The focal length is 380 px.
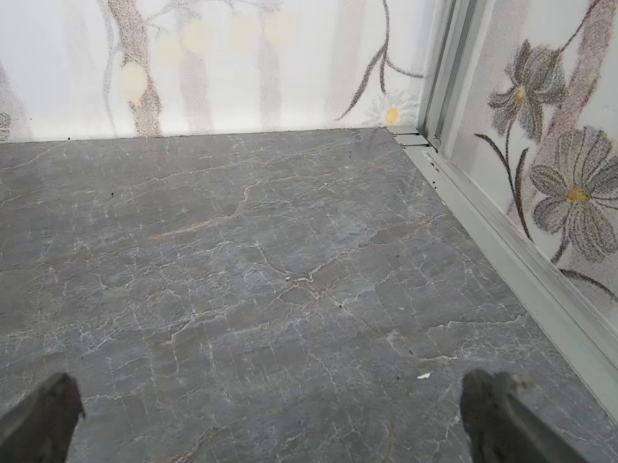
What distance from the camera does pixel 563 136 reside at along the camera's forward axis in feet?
1.21

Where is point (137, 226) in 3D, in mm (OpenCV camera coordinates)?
(-148, -5, 321)

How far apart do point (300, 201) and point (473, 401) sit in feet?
0.90

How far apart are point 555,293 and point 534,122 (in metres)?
0.15

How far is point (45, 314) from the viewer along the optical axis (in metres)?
0.25

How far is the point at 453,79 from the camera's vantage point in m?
0.48

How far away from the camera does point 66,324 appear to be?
247mm

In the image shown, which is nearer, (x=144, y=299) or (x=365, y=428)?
(x=365, y=428)

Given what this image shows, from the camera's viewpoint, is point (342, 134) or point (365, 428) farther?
point (342, 134)

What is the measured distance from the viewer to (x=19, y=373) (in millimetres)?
221

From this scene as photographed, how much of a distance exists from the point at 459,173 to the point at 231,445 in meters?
0.39

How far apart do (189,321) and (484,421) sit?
0.652 ft

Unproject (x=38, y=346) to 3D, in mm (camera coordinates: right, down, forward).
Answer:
(-169, 67, 234)

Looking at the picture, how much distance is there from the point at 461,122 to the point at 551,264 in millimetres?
190

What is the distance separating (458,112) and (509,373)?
0.33 m

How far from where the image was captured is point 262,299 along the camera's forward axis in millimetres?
279

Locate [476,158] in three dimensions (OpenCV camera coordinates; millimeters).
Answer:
(198, -86, 484)

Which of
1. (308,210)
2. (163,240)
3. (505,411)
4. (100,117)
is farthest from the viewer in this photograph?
(100,117)

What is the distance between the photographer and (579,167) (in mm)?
359

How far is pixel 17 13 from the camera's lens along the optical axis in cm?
36.6

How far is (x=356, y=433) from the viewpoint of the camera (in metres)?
0.22

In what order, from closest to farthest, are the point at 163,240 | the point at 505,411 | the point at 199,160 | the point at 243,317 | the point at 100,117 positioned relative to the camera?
the point at 505,411, the point at 243,317, the point at 163,240, the point at 199,160, the point at 100,117
